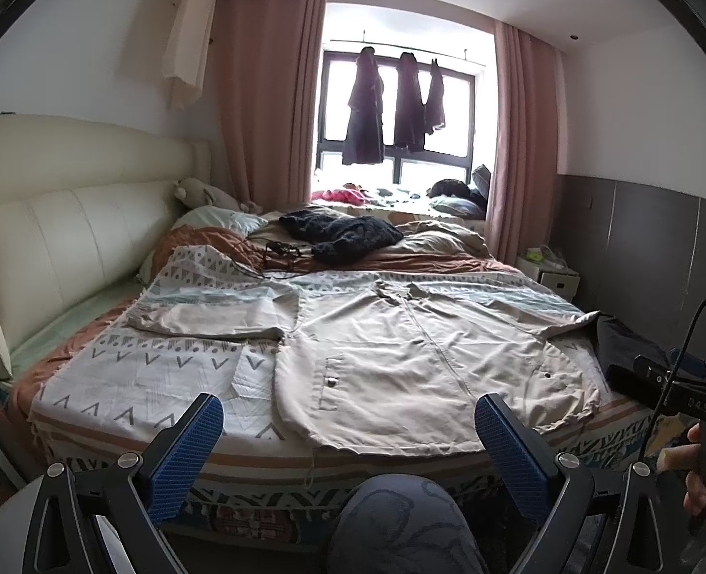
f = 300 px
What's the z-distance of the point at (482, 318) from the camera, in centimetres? 84.6 cm
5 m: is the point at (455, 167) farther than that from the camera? nope
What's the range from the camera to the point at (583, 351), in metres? 0.623 m
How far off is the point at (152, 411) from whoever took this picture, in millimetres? 359 mm
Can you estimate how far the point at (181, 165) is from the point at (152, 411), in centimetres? 151.8 cm
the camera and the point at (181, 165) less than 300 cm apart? yep
